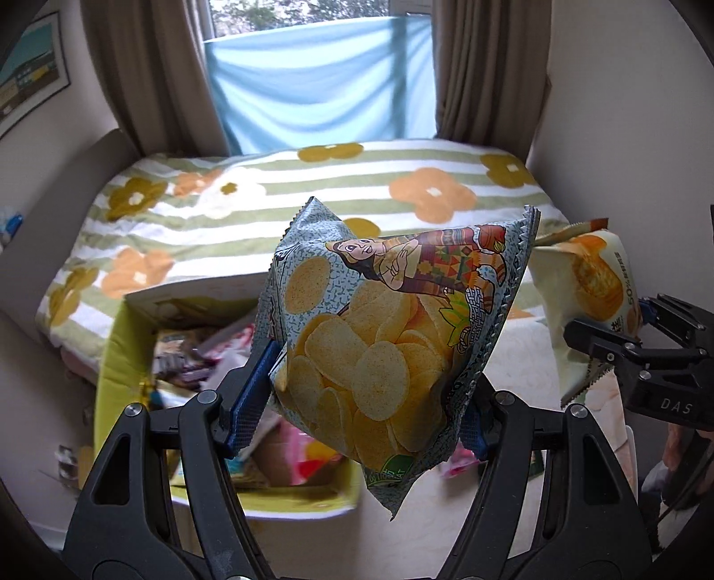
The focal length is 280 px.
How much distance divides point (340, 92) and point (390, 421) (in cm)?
142.3

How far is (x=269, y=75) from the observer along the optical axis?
1036 millimetres

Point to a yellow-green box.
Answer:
(111, 357)

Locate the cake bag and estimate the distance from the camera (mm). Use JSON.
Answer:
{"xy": [589, 276], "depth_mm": 120}

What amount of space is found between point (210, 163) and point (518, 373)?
1.450 meters

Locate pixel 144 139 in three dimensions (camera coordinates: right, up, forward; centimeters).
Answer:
(-111.2, 70.0, 99.2)

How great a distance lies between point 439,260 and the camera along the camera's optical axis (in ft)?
0.250

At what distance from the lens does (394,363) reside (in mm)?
70

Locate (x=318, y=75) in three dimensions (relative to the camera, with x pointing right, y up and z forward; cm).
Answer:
(-18.4, 94.6, 106.5)

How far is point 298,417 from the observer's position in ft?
0.272

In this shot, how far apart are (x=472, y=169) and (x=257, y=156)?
909 millimetres

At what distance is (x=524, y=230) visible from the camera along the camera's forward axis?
7.4 centimetres

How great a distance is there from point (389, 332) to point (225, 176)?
1128 millimetres

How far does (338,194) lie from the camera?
88.7 centimetres

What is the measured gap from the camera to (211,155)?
124.9cm

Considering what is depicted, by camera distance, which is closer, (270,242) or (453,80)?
(270,242)

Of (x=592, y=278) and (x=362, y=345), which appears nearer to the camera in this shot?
(x=362, y=345)

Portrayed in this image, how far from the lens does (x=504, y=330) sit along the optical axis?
0.374 meters

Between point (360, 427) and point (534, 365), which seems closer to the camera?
point (360, 427)
